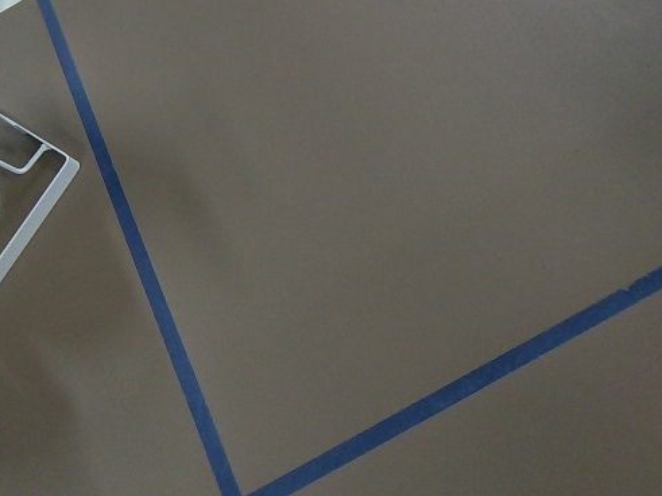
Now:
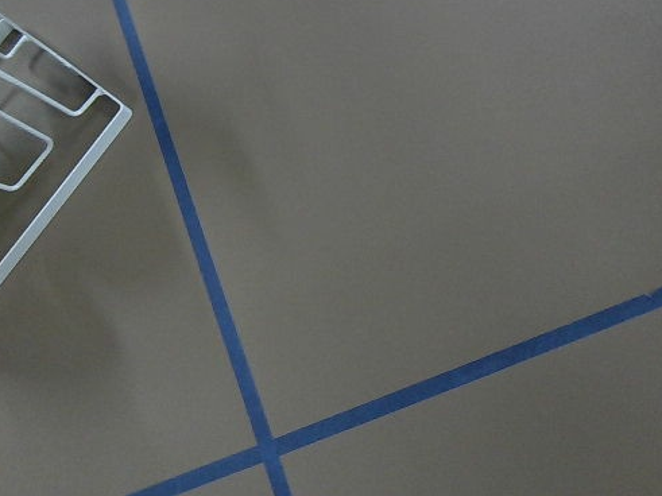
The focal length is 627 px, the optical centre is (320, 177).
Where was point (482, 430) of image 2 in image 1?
[468, 460]
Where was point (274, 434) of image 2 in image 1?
[243, 492]
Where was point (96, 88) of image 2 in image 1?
[42, 143]
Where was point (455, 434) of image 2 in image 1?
[439, 468]
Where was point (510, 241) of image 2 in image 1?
[476, 251]
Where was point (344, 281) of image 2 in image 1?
[306, 312]
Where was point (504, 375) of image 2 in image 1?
[486, 395]
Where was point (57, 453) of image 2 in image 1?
out of view
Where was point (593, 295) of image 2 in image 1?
[570, 298]
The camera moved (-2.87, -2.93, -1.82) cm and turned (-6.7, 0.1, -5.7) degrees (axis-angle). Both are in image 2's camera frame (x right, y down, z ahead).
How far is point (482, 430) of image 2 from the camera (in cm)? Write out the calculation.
Same point in image 1: (468, 460)
Lens distortion: small
Without the rotation = (468, 460) rotated by (6.7, -0.1, 5.7) degrees = (436, 388)
Shift in x = 436 - 482 = -46 px
Pixels from centre = 436 - 320 = 116 px
Depth = (focal length * move right - pixels from centre * move ahead) / shift = (627 * (-2.87) - 116 * (-1.82)) / (-46) = (-1799.49 - (-211.12)) / (-46) = -1588.37 / (-46) = 34.5 cm
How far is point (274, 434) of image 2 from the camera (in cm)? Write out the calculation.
Same point in image 1: (243, 492)
Lens distortion: small
Without the rotation = (243, 492) rotated by (6.7, -0.1, 5.7) degrees = (220, 396)
Shift in x = 220 - 274 = -54 px
Pixels from centre = 220 - 320 = -100 px
Depth = (focal length * move right - pixels from centre * move ahead) / shift = (627 * (-2.87) - (-100) * (-1.82)) / (-54) = (-1799.49 - 182) / (-54) = -1981.49 / (-54) = 36.7 cm
